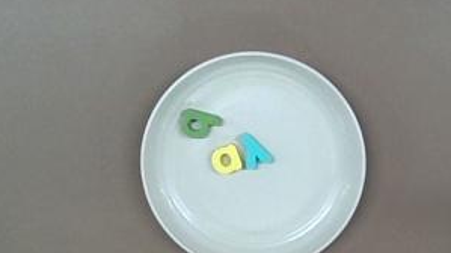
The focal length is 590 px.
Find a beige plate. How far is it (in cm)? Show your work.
Position in the image: (270, 219)
Opposite edges: (141, 162), (367, 162)
Apparent size = 367 - 141 = 226 px
Actual size: about 20.0 cm
Depth = focal length * actual size / apparent size = 590 * 20.0 / 226 = 52.2 cm
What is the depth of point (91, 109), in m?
0.527
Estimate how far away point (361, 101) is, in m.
0.529
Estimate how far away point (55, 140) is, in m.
0.532
